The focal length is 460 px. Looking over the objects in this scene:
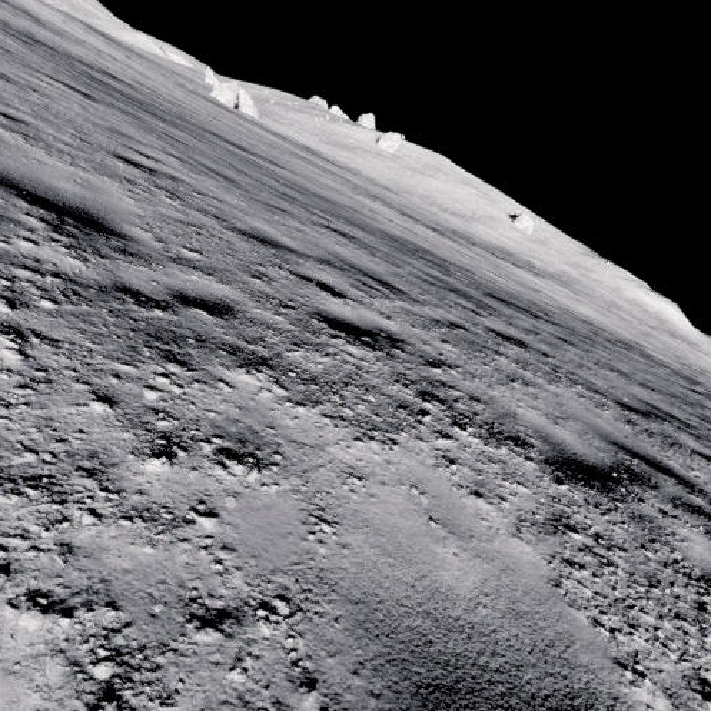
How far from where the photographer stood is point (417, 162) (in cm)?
7197

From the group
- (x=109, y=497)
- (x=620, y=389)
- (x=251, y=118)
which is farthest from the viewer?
(x=251, y=118)

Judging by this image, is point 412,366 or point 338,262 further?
point 338,262

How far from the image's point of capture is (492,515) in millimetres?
2334

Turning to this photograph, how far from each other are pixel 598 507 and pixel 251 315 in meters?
2.69

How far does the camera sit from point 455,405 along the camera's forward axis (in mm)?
3507

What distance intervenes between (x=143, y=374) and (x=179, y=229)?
2.66 meters

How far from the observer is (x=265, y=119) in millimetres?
55499

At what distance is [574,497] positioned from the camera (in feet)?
9.88

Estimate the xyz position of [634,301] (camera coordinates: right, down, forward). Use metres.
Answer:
(38.86, -7.62, 63.34)

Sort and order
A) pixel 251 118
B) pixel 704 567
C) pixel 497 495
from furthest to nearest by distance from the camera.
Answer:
pixel 251 118 → pixel 704 567 → pixel 497 495

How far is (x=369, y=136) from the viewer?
73.9 metres

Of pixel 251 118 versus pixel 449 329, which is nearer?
pixel 449 329

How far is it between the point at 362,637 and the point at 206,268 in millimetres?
3000

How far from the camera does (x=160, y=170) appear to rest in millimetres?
6321

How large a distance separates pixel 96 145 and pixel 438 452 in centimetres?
593

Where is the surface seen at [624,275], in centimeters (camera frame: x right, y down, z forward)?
(4141, -1239, 6999)

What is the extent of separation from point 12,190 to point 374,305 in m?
3.29

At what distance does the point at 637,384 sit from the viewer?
9761 mm

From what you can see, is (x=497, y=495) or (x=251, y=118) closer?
(x=497, y=495)

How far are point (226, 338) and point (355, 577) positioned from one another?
5.31 ft

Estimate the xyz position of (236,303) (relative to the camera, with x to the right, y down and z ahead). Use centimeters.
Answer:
(-84, -37, 327)

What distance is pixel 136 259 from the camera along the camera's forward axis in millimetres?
3128
